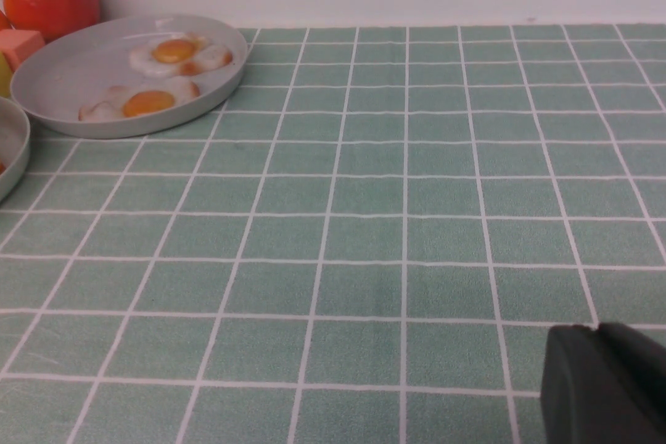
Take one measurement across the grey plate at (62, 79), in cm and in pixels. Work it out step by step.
Physical size ~ 18.1 cm
Edge pixels: (14, 100), (246, 53)
Apparent size = sqrt((246 - 14)**2 + (100 - 53)**2) = 237 px
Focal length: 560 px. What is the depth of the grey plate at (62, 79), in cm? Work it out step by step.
Depth = focal length * physical size / apparent size = 560 * 18.1 / 237 = 42.8 cm
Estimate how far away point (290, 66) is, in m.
0.49
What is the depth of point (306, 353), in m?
0.28
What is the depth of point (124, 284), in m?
0.31
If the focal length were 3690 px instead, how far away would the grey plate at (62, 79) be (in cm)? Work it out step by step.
Depth = focal length * physical size / apparent size = 3690 * 18.1 / 237 = 281.8 cm
